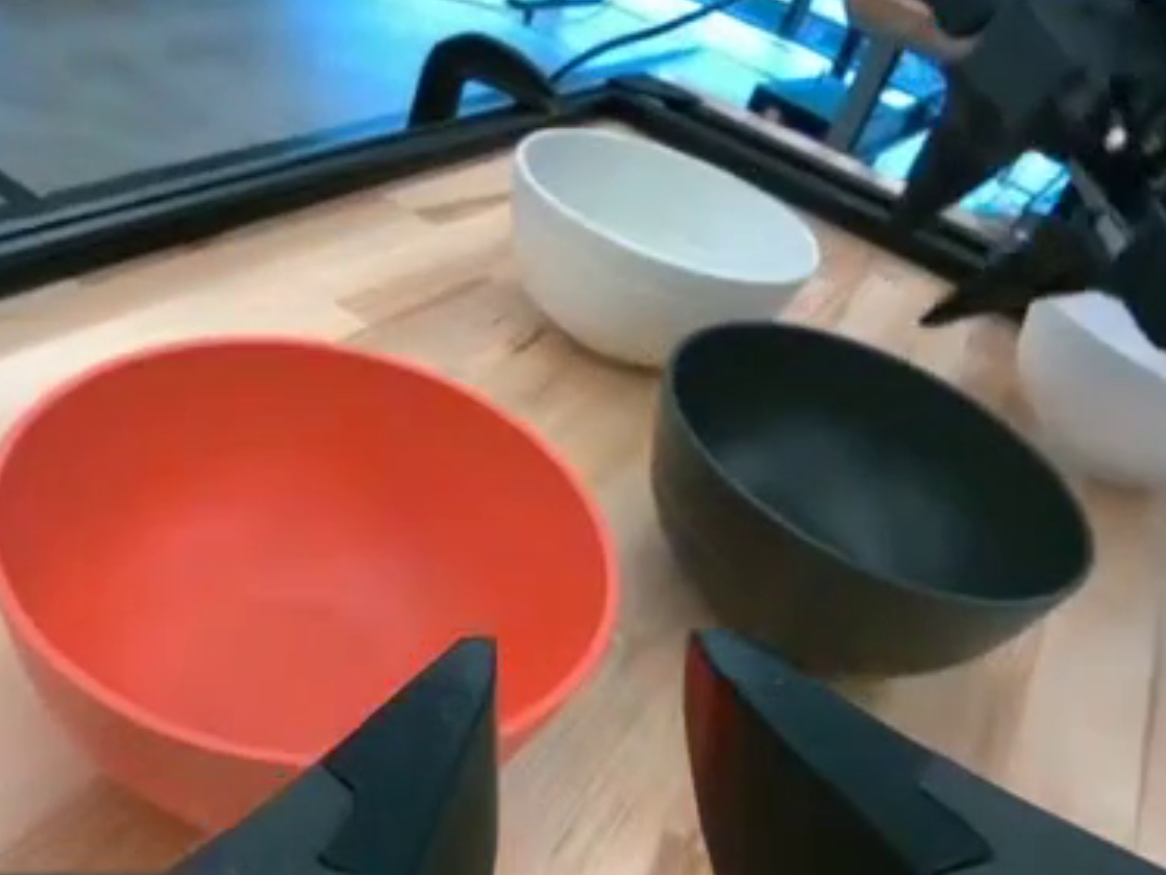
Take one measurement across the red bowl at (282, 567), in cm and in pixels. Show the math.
Real size: about 14.6 cm
Edges: (12, 633), (582, 489)
Size in pixels = sqrt((582 - 12)^2 + (633 - 489)^2) = 588 px
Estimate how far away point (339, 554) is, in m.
0.312
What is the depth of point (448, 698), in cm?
8.7
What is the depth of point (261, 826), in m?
0.065
